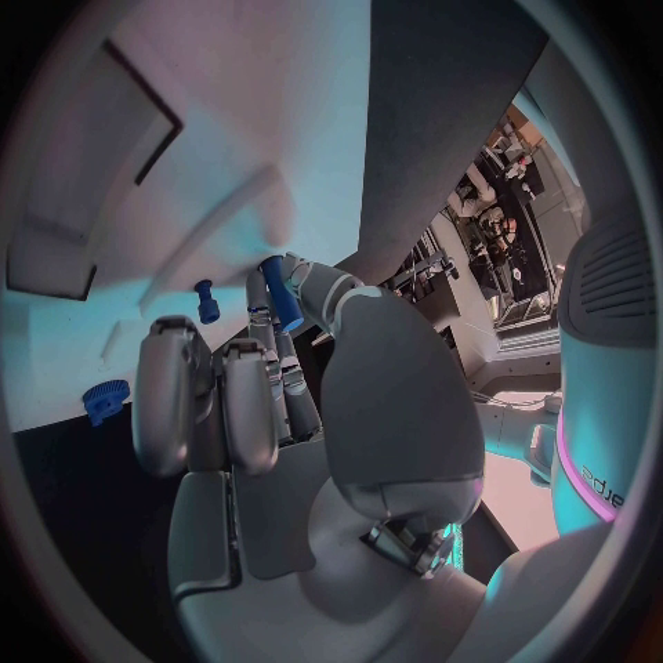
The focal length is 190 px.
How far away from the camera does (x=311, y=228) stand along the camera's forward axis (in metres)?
0.134

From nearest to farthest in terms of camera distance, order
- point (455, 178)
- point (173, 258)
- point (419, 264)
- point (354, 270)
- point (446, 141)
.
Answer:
point (173, 258) < point (446, 141) < point (455, 178) < point (354, 270) < point (419, 264)

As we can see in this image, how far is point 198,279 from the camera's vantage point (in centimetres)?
9.7

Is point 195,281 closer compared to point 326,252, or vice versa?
point 195,281

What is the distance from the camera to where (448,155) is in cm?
13.2

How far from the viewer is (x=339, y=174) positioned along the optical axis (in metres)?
0.100

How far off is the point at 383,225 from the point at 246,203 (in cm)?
19.0

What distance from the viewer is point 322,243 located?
0.166 m

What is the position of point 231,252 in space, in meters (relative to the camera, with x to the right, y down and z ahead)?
(-0.057, -0.037, 0.097)

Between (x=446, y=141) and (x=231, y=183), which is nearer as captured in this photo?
(x=231, y=183)

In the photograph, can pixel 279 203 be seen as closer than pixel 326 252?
Yes

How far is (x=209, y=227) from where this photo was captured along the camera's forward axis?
0.243ft

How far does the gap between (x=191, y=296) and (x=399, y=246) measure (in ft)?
1.165

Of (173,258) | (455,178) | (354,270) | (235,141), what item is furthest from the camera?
(354,270)

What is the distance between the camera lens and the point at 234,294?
14.4 cm

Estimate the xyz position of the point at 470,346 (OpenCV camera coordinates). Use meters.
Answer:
(2.415, 0.217, 2.620)

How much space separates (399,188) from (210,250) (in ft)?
0.560

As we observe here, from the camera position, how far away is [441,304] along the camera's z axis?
4.339ft

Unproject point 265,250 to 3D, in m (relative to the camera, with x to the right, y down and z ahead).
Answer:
(-0.042, -0.044, 0.119)

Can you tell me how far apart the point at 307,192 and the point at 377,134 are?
5.3 centimetres

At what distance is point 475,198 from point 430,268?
1.254m

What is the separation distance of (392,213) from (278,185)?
16.4 centimetres

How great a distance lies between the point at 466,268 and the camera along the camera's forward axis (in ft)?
8.085
